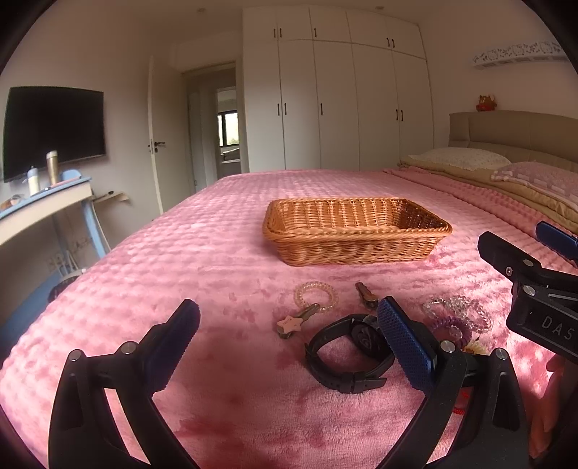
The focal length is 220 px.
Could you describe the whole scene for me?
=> This is a bedroom with a large bed covered in a pink spread, where a woven basket sits behind a scatter of small accessories, including a black watch and some bracelets. Tall white wardrobes stand at the back beside an open door, and a dark screen hangs on the left wall above a light-coloured desk. Black gripper parts reach in from the bottom and right of the view.
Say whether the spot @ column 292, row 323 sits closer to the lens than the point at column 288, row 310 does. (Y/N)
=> Y
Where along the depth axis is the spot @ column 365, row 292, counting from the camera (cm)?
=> 24.5 centimetres
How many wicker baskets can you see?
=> Just one.
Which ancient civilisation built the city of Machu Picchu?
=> Machu Picchu was built by the Inca in the 15th century.
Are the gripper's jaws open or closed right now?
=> The gripper is open, with a wide gap between its two jaws.
